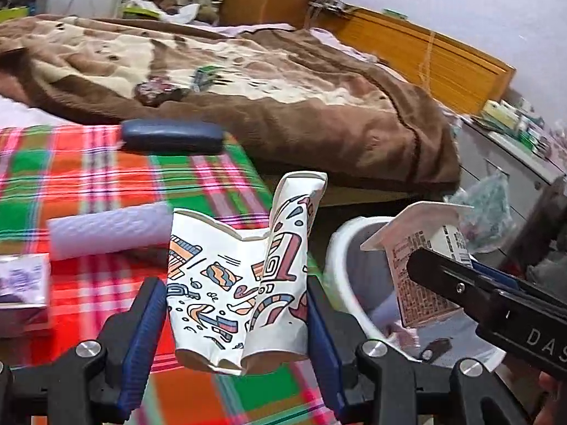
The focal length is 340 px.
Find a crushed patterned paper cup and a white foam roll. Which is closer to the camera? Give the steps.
Crushed patterned paper cup: at (237, 295), depth: about 12.4 cm
White foam roll: at (111, 234), depth: about 25.2 cm
Compare the depths: 12.4 < 25.2
Closer to the camera: crushed patterned paper cup
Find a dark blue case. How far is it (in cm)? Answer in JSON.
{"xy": [171, 136], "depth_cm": 43.5}
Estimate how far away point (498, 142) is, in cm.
78.7
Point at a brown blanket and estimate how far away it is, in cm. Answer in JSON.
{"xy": [237, 86], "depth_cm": 97.3}
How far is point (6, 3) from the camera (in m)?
1.63
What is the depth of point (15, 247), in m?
0.25
